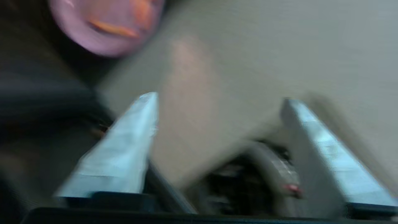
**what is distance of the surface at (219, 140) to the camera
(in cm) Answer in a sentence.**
The range from the camera to the surface at (219, 140) is 37 cm.

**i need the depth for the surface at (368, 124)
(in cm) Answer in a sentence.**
The surface at (368, 124) has a depth from the camera of 30 cm.

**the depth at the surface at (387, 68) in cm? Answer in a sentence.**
The surface at (387, 68) lies at roughly 29 cm from the camera.

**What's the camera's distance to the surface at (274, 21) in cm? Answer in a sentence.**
The z-distance from the camera to the surface at (274, 21) is 32 cm.

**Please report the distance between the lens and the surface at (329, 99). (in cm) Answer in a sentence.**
From the lens, the surface at (329, 99) is about 31 cm away.

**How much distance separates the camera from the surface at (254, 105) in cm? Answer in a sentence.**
The camera is separated from the surface at (254, 105) by 34 cm.

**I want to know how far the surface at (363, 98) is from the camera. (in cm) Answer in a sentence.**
From the viewpoint of this photo, the surface at (363, 98) is 30 cm away.

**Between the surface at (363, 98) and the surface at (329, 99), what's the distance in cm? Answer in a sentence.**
The 3D distance between the surface at (363, 98) and the surface at (329, 99) comes to 5 cm.

